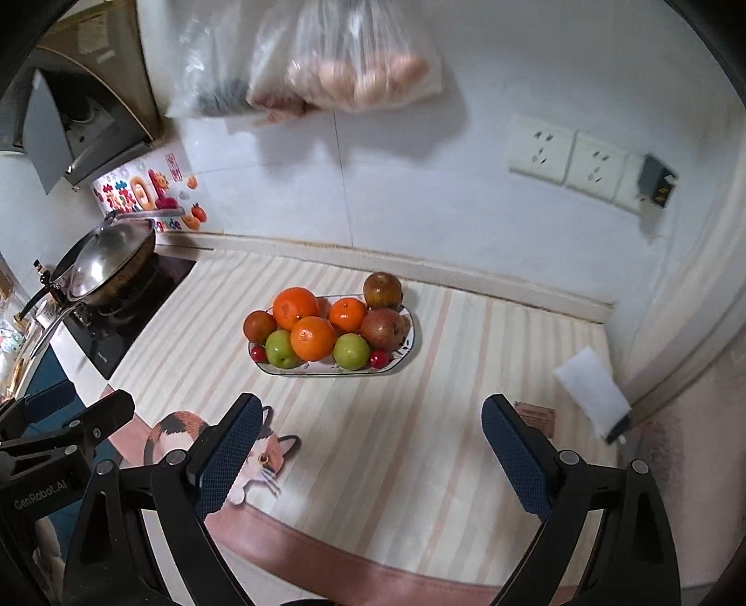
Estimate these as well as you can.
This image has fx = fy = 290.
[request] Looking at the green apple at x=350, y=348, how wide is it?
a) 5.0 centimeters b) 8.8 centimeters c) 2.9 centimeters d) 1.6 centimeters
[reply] a
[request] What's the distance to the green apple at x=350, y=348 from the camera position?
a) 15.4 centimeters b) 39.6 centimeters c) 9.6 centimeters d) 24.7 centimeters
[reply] b
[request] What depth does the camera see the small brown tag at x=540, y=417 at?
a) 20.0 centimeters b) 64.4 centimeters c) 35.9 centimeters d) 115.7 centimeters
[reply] c
